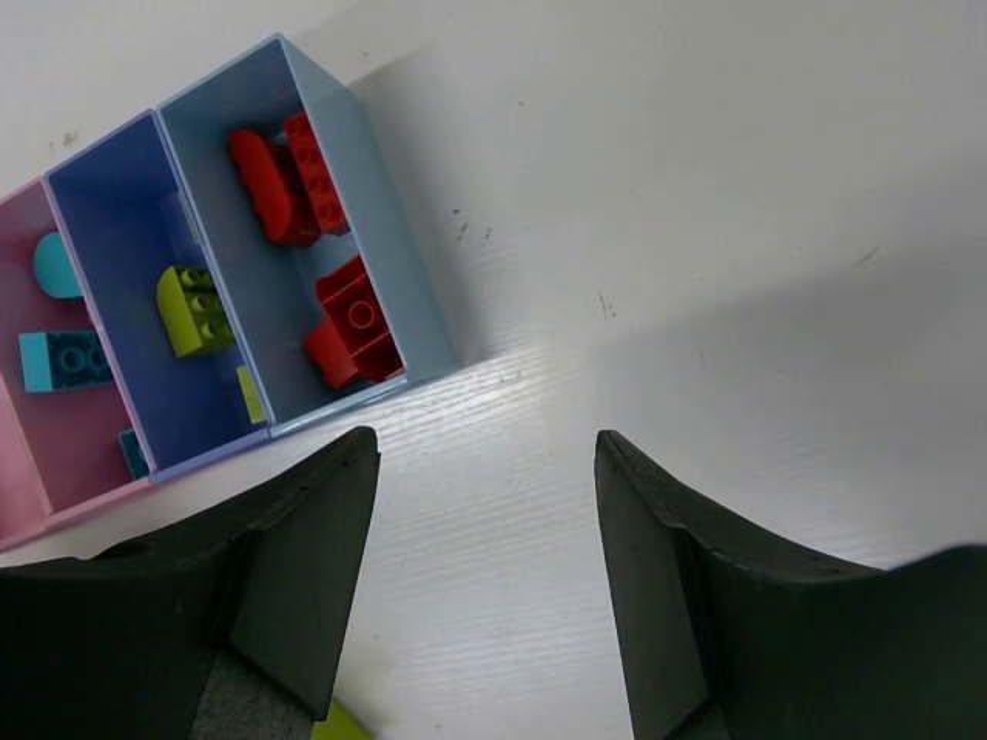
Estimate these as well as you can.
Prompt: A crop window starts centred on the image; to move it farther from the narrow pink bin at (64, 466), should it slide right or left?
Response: right

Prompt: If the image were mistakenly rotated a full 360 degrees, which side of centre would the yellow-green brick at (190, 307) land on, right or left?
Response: left

